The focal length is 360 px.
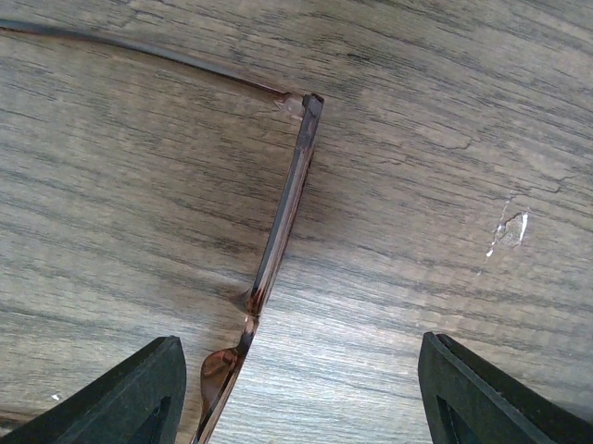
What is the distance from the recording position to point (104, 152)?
0.392ft

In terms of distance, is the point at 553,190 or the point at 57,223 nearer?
the point at 57,223

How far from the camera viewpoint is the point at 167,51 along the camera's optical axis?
11.7 centimetres

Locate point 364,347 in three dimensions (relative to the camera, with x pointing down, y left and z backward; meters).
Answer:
(0.049, -0.026, -0.146)

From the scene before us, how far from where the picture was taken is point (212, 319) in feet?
0.441

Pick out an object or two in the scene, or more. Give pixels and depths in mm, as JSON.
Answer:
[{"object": "sunglasses", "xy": [286, 203], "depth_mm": 131}]

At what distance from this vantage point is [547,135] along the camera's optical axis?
142 mm

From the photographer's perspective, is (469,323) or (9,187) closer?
(9,187)

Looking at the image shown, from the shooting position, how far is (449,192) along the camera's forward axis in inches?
5.50

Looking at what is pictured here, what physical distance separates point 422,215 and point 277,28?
0.279 feet

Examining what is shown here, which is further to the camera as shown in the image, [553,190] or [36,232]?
[553,190]

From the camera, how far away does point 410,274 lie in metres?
0.143

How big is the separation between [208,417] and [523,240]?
0.476ft

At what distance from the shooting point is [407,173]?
13.6cm

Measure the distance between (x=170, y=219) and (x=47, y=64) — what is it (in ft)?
0.200

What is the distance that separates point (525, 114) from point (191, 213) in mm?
132

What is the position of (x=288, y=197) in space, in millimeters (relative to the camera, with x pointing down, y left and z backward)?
(-10, 4, -130)

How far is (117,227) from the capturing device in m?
0.124
